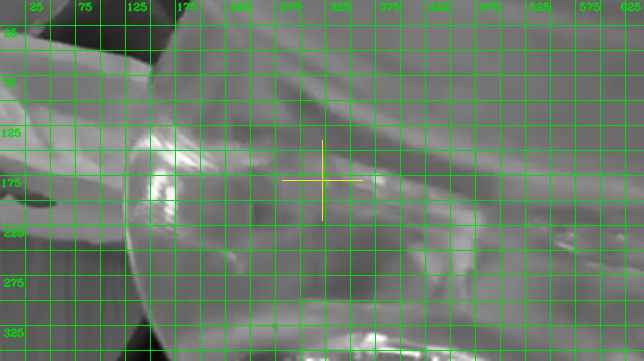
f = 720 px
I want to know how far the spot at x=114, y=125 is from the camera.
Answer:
26.4 centimeters.
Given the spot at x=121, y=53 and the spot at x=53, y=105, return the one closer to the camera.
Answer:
The spot at x=53, y=105.
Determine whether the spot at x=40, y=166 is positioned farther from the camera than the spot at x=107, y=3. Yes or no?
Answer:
No.
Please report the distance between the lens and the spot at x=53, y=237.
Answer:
29.1 centimeters.
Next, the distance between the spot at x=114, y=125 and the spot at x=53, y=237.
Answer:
6.0 centimeters.
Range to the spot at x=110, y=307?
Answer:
31.3 centimeters.
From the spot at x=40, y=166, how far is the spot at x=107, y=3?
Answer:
7.6 centimeters.
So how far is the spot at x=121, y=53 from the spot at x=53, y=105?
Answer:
5.1 centimeters.
